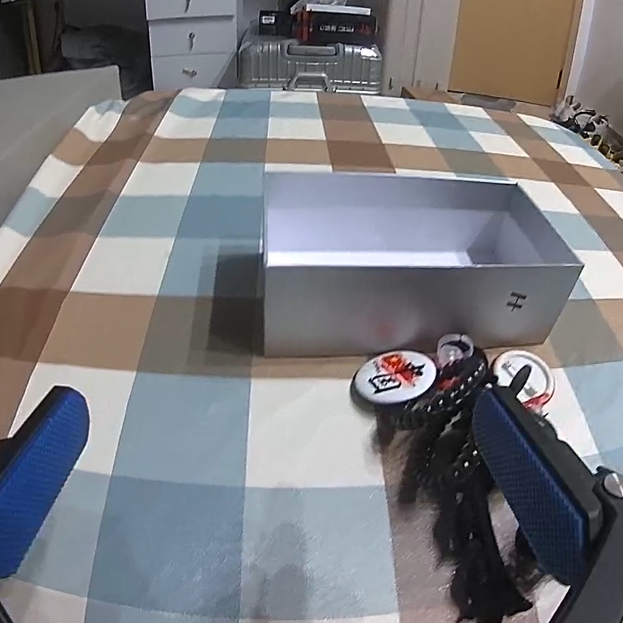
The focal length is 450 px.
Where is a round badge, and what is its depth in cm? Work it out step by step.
Pixel: (391, 377)
Endpoints: (354, 377), (436, 377)
Size in pixels = 436 - 354 = 82 px
True size: about 4.3 cm
Distance = focal length * true size / size in pixels = 450 * 4.3 / 82 = 23.6 cm
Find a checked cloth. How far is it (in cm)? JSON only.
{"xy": [228, 553], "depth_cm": 16.0}
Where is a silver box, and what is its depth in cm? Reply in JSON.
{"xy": [351, 281], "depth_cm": 21.3}
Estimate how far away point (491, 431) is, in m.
0.095
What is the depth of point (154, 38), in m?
1.494
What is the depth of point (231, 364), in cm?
24.1
